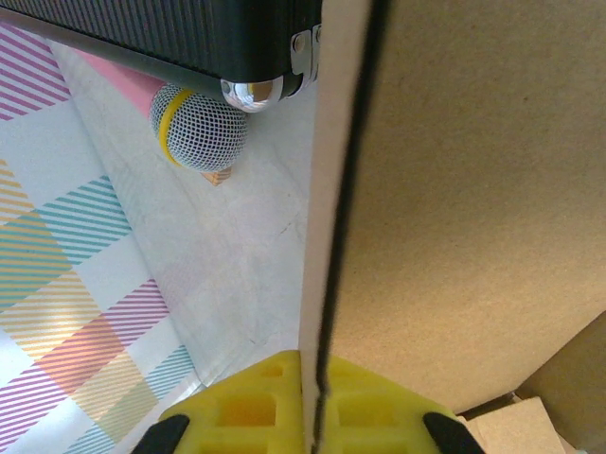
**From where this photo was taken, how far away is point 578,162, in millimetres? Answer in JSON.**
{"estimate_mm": 104}

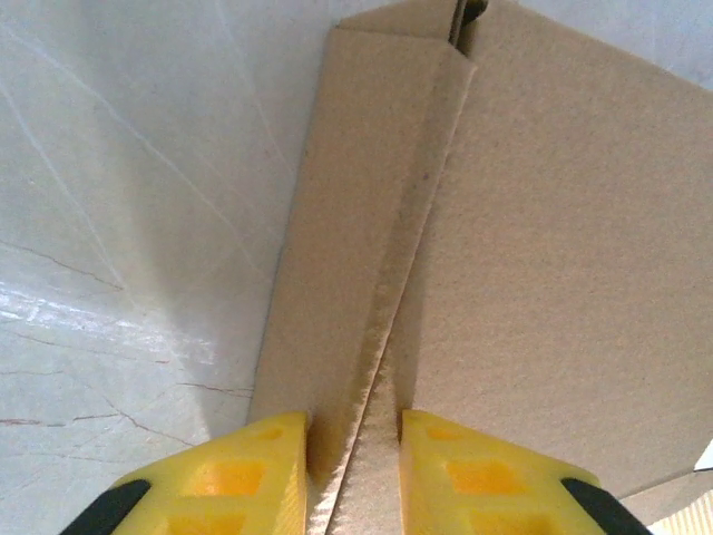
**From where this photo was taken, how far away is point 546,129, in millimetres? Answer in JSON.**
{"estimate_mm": 75}

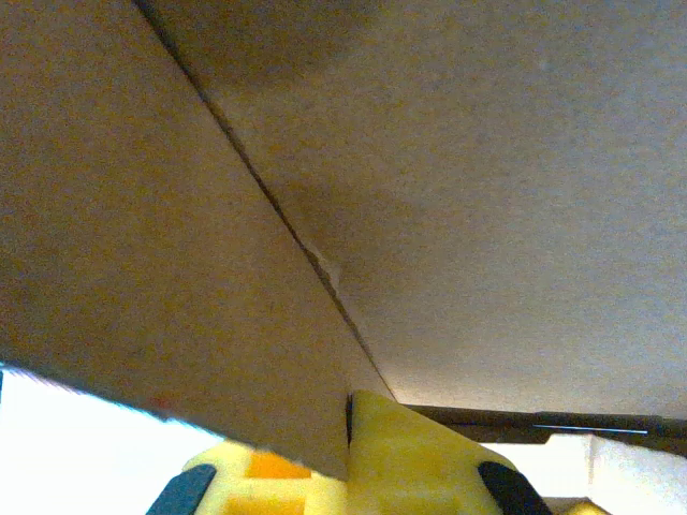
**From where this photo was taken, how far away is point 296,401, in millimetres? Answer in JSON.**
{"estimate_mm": 62}

